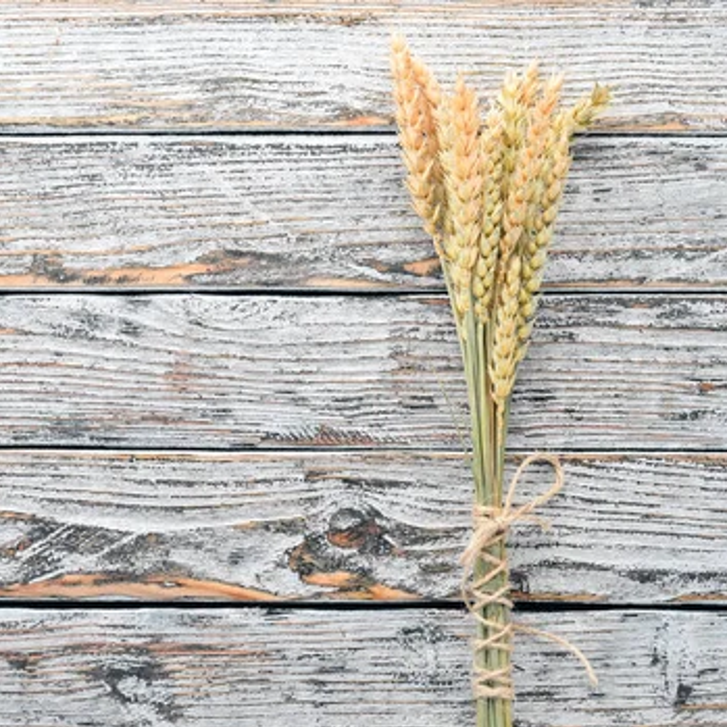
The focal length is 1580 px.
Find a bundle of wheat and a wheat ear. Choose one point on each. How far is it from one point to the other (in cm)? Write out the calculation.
Bundle of wheat: pixel (492, 305), depth ≈ 64.7 cm
Wheat ear: pixel (519, 244), depth ≈ 65.1 cm
Gap in the image plane ≈ 2.8 cm
Depth gap = 65.1 - 64.7 = 0.4 cm
Total distance = √(gap in the image plane² + depth gap²) = √(2.8² + 0.4²) = 2.8 cm
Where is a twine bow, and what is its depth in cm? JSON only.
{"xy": [498, 584], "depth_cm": 65.6}
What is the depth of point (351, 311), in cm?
68.0
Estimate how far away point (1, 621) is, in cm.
68.4
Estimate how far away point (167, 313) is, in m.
0.683
